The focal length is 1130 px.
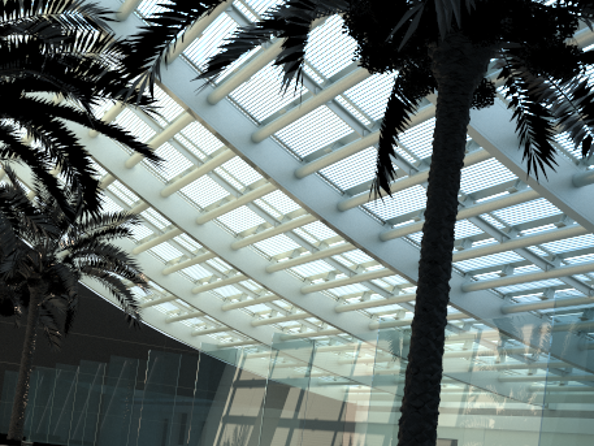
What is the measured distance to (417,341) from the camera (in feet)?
25.8

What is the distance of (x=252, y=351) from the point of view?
1504 cm

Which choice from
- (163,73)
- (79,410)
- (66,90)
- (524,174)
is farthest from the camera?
(79,410)

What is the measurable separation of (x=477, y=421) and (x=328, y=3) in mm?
3541

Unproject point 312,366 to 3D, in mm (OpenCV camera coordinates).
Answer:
(171, 1632, 12975)

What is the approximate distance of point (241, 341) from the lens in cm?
3601

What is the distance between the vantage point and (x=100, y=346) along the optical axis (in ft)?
123

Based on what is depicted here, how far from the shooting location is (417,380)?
7.76 m

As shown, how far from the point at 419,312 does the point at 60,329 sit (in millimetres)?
30499

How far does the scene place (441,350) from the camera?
7.85 m

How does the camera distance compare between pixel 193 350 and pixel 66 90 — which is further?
pixel 193 350

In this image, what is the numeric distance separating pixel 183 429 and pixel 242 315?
15.0 metres

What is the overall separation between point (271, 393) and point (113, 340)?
25565 millimetres

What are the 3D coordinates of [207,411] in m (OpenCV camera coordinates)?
(-1.22, 2.55, 15.41)

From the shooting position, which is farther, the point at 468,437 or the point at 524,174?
the point at 524,174

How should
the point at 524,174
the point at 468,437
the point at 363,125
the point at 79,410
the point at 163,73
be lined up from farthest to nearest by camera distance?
the point at 79,410
the point at 163,73
the point at 363,125
the point at 524,174
the point at 468,437

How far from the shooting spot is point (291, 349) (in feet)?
42.5

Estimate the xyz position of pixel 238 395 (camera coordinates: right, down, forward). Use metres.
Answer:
(-0.79, 2.32, 15.26)

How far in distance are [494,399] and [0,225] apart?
419 inches

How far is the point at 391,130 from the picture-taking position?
9958mm

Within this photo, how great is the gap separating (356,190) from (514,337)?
37.7 feet

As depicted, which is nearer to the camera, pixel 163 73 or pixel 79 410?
pixel 163 73

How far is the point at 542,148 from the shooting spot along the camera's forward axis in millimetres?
10243
